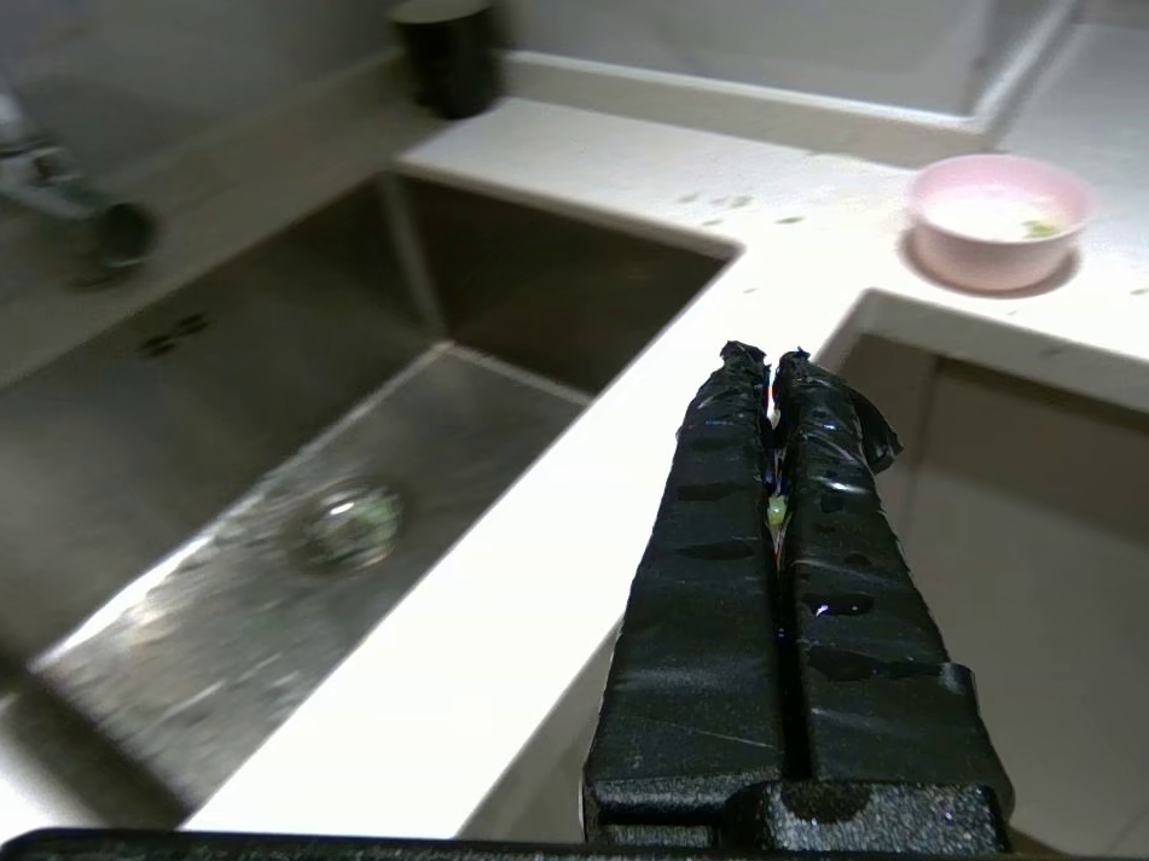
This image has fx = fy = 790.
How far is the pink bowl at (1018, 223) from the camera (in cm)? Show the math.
Actual size ≈ 11.8 cm
Edge pixels: (914, 223), (1086, 223)
Size in the image = 1086 - 914 = 172 px
Depth = focal length * actual size / size in the image = 790 * 11.8 / 172 = 54.2 cm
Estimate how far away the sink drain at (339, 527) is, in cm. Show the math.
Actual size ≈ 9.4 cm
Edge pixels: (300, 527), (401, 527)
Size in the image = 401 - 300 = 101 px
Depth = focal length * actual size / size in the image = 790 * 9.4 / 101 = 73.5 cm
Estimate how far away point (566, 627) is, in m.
0.366
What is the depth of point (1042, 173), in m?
0.567
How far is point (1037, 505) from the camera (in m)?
0.616
